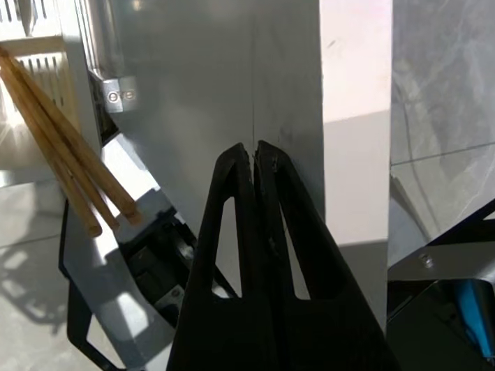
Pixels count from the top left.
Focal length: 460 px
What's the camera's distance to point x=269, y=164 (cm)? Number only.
13
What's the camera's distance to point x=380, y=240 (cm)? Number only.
13
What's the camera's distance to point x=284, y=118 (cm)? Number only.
13
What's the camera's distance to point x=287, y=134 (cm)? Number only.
13
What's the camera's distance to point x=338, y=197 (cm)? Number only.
12
